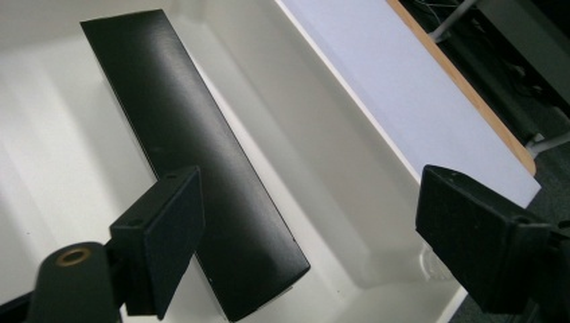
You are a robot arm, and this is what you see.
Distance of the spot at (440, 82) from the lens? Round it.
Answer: ~14 in.
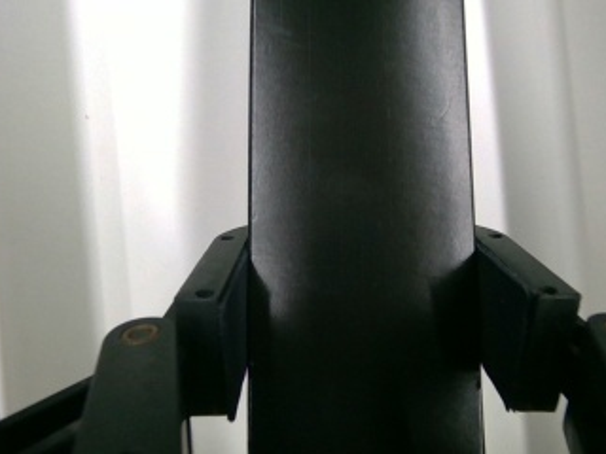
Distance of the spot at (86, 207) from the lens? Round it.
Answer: ~6 in.
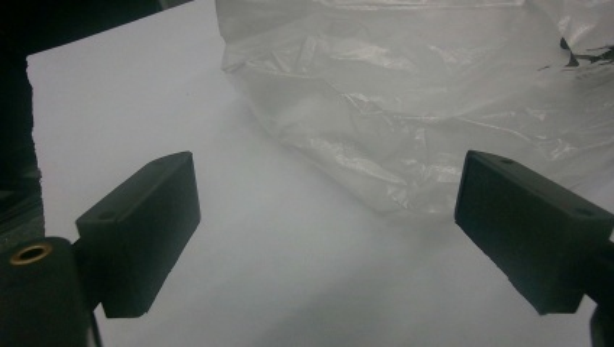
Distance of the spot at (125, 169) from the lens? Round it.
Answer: ~8 in.
